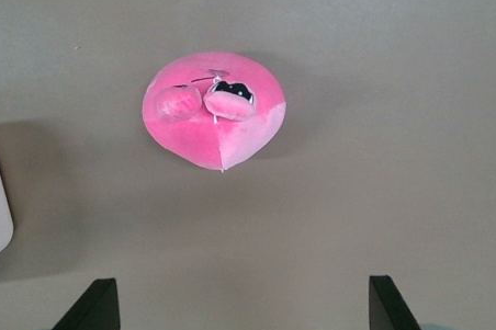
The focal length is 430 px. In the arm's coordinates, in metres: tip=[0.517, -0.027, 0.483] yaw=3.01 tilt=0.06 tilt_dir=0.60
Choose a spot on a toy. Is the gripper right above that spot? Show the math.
Toy: at (215, 110)
Where the gripper would land: (275, 126)
Gap right in the picture ≈ -0.063 m
Gap up in the picture ≈ 0.033 m
Picture right, in the arm's axes = (cos(yaw), sin(yaw)) = (cos(3.01), sin(3.01)) = (-0.991, 0.131)
Picture up, in the arm's axes = (-sin(yaw), cos(yaw)) = (-0.131, -0.991)
Move = gap right * picture right + gap up * picture up = -0.063 * (-0.991, 0.131) + 0.033 * (-0.131, -0.991) = (0.058, -0.041) m
Target = tip + move = (0.517, -0.027) + (0.058, -0.041) = (0.575, -0.068) m
Distance to move = sqrt(0.058^2 + (-0.041)^2) = 0.071 m
Lined up (within 0.02 m)? 0.071 >= 0.02, so no
